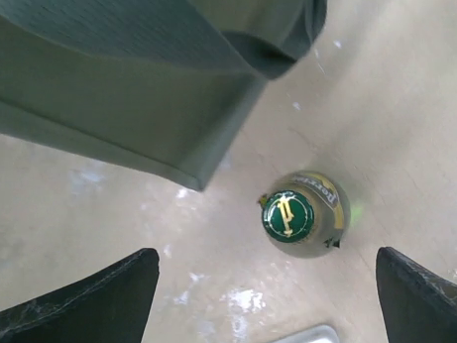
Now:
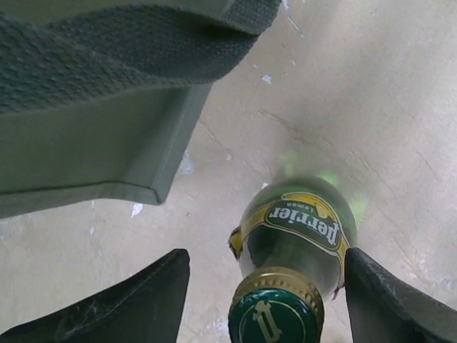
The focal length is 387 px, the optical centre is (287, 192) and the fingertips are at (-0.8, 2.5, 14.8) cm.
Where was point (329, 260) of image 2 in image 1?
[327, 210]
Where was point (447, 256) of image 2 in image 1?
[424, 257]
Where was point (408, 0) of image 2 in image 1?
[408, 59]
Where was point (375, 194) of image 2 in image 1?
[370, 201]
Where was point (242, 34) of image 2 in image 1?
[288, 58]
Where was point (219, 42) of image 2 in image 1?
[275, 60]
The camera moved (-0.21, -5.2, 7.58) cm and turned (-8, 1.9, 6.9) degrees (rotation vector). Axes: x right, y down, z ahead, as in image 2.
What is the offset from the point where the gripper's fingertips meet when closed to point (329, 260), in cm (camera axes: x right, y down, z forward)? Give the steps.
Match in image 1: (327, 210)
Lens distortion: small
Without the rotation = (327, 210) rotated by (8, -1.9, -6.9) degrees = (313, 152)
Disparity in y = 152 - 260 = -108 px
Pixels from centre = 152 - 192 = -40 px
Depth = (focal length * move down - pixels from centre * move ahead) / disparity = (387 * (-5.2) - (-40) * 7.58) / (-108) = (-2012.4 - (-303.2)) / (-108) = -1709.2 / (-108) = 15.8 cm
Right of the camera = (x - centre x) * depth / focal length = (329 - 287) * 15.8 / 387 = 1.7 cm
Down from the camera = (y - centre y) * depth / focal length = (260 - 192) * 15.8 / 387 = 2.8 cm
Offset = (right, down, depth) - fingertips = (1.7, 2.8, 15.8) - (-0.8, 2.5, 14.8) = (2.5, 0.3, 1.0) cm
If I closed now, would that point be between the fingertips? maybe
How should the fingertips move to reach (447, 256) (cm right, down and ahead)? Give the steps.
Match in image 1: (424, 257)
Lens distortion: small
Without the rotation = (424, 257) rotated by (8, -1.9, -6.9) degrees = (412, 186)
Disparity in y = 186 - 256 = -70 px
Pixels from centre = 186 - 192 = -6 px
Depth = (focal length * move down - pixels from centre * move ahead) / disparity = (387 * (-5.2) - (-6) * 7.58) / (-70) = (-2012.4 - (-45.48)) / (-70) = -1966.92 / (-70) = 28.1 cm
Right of the camera = (x - centre x) * depth / focal length = (447 - 287) * 28.1 / 387 = 11.6 cm
Down from the camera = (y - centre y) * depth / focal length = (256 - 192) * 28.1 / 387 = 4.6 cm
Offset = (right, down, depth) - fingertips = (11.6, 4.6, 28.1) - (-0.8, 2.5, 14.8) = (12.4, 2.1, 13.3) cm
If I closed now, would that point be between the fingertips? no
